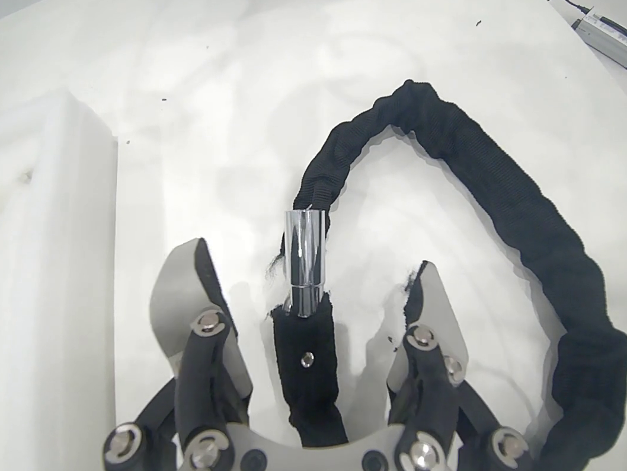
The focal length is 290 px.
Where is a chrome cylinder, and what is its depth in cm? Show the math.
Position in the image: (307, 264)
Edge pixels: (305, 209), (305, 317)
Size in the image = 317 - 209 = 108 px
Real size ≈ 5.0 cm
Distance = focal length * real size / size in the image = 290 * 5.0 / 108 = 13.4 cm
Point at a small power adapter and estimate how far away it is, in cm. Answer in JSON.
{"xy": [607, 35], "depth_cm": 92.7}
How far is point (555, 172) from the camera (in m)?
0.175
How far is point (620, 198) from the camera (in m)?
0.167
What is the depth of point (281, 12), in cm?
23.7
